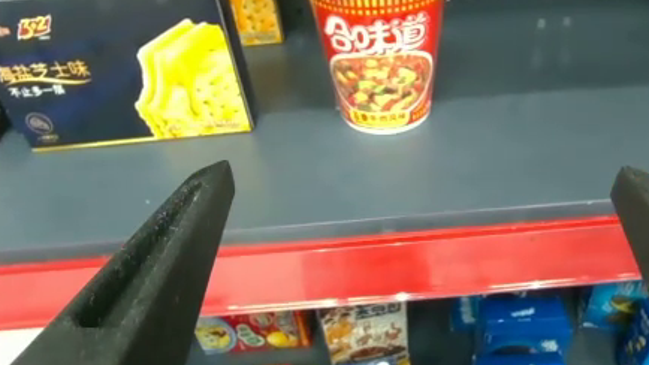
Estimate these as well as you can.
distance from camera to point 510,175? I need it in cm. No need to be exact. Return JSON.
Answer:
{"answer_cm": 29}
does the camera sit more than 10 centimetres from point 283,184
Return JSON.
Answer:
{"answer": true}
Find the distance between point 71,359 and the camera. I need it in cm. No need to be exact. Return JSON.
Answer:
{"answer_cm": 8}
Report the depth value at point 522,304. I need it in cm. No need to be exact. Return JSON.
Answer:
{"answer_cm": 54}
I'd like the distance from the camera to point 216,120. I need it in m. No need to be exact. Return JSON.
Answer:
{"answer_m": 0.35}
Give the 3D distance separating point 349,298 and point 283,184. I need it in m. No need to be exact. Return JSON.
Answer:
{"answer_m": 0.08}
